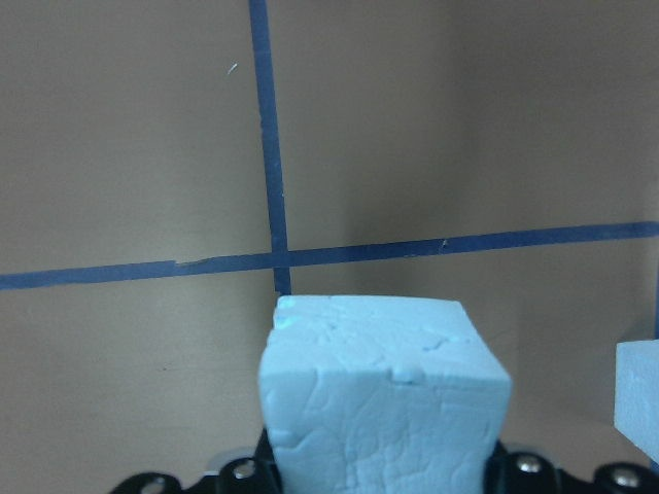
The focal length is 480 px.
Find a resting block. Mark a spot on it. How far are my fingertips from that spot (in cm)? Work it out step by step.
Where the fingertips would meet: at (369, 420), depth ≈ 16.0 cm
Resting block: at (636, 357), depth ≈ 29.3 cm
Ahead = object depth − fingertip depth = 29.3 − 16.0 = 13.3 cm
Right of the fingertips ≈ 17.5 cm
Down from the fingertips ≈ 1.0 cm
Straight-line distance = √(ahead² + right² + down²) = √(13.3² + 17.5² + 1.0²) = 22.0 cm
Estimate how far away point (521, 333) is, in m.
0.304
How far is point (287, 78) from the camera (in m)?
0.278
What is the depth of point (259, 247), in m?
0.292
